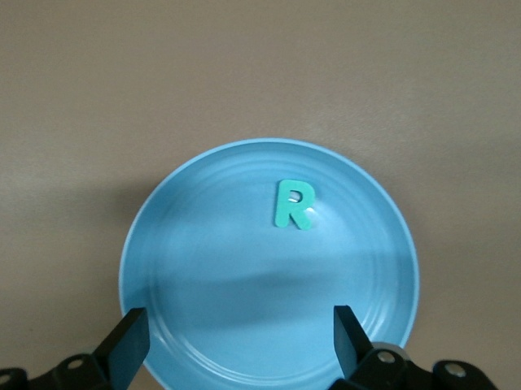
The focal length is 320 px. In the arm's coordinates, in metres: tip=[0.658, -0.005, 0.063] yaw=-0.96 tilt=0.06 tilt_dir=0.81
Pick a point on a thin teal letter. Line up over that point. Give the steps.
Thin teal letter: pixel (288, 207)
Where the gripper would land: (247, 274)
Offset right in the picture ≈ 0.029 m
Offset up in the picture ≈ 0.048 m
Picture right, in the arm's axes = (cos(yaw), sin(yaw)) = (cos(-0.96), sin(-0.96)) = (0.574, -0.819)
Picture up, in the arm's axes = (-sin(yaw), cos(yaw)) = (0.819, 0.574)
Move = offset right × picture right + offset up × picture up = 0.029 × (0.574, -0.819) + 0.048 × (0.819, 0.574) = (0.056, 0.004) m
Target = tip + move = (0.658, -0.005) + (0.056, 0.004) = (0.714, -0.001) m
Length of the move = √(0.056² + 0.004²) = 0.056 m
Lined up before the move (within 0.02 m)? 0.056 ≥ 0.02, so no
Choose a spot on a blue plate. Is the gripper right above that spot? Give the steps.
Blue plate: pixel (239, 290)
Where the gripper would land: (247, 274)
Offset right in the picture ≈ -0.006 m
Offset up in the picture ≈ -0.012 m
Picture right, in the arm's axes = (cos(yaw), sin(yaw)) = (cos(-0.96), sin(-0.96)) = (0.574, -0.819)
Picture up, in the arm's axes = (-sin(yaw), cos(yaw)) = (0.819, 0.574)
Move = offset right × picture right + offset up × picture up = -0.006 × (0.574, -0.819) + (-0.012) × (0.819, 0.574) = (-0.013, -0.002) m
Target = tip + move = (0.658, -0.005) + (-0.013, -0.002) = (0.645, -0.007) m
Length of the move = √((-0.013)² + (-0.002)²) = 0.013 m
Lined up (within 0.02 m)? 0.013 < 0.02, so yes
